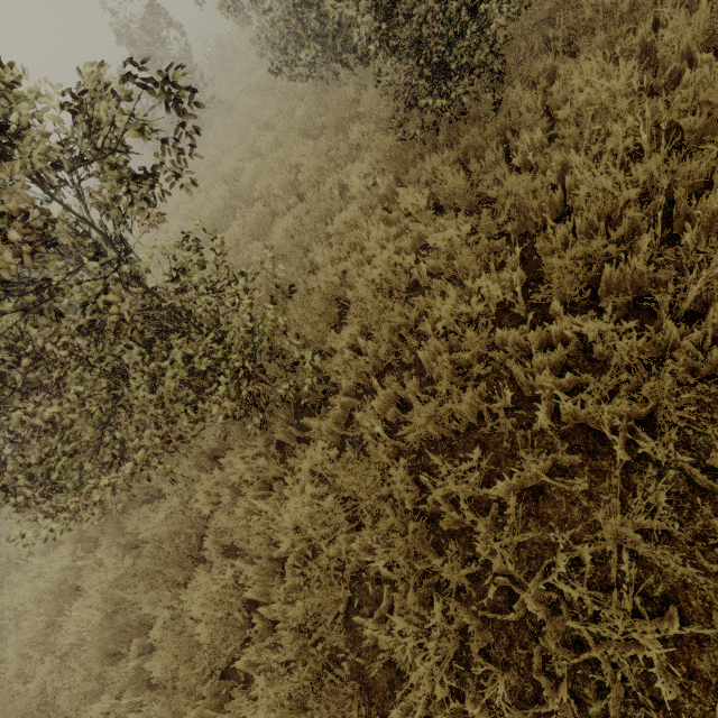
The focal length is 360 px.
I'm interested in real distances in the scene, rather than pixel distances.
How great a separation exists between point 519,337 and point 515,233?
1.51 m

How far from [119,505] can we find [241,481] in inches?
61.3

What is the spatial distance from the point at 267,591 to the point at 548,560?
258cm

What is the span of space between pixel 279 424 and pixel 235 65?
1996 centimetres

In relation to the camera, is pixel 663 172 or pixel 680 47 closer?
pixel 663 172

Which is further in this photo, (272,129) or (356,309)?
(272,129)

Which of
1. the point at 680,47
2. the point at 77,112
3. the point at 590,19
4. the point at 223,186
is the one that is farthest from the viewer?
the point at 223,186

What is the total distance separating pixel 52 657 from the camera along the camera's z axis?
4.50 meters

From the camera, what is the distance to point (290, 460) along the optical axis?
3.83m

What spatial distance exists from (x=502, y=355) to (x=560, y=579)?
5.73ft

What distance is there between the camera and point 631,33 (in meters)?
3.91

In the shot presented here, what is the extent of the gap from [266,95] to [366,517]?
13516 millimetres

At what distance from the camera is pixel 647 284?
2.92 metres

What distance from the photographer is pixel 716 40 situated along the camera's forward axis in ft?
12.3

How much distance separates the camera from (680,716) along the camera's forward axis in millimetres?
1946

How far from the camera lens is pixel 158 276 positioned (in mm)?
8680

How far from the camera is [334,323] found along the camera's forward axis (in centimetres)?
491

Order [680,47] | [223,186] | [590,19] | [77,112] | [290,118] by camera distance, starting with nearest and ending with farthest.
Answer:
1. [77,112]
2. [680,47]
3. [590,19]
4. [223,186]
5. [290,118]

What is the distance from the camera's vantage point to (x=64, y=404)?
9.33 feet

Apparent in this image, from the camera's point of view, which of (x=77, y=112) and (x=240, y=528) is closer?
(x=77, y=112)

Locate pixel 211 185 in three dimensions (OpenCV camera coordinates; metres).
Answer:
(-3.93, -4.62, 9.56)

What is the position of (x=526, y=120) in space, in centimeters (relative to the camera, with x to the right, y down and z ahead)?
(204, -290, 437)

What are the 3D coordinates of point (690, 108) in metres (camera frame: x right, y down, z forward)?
(3.00, -2.27, 3.25)
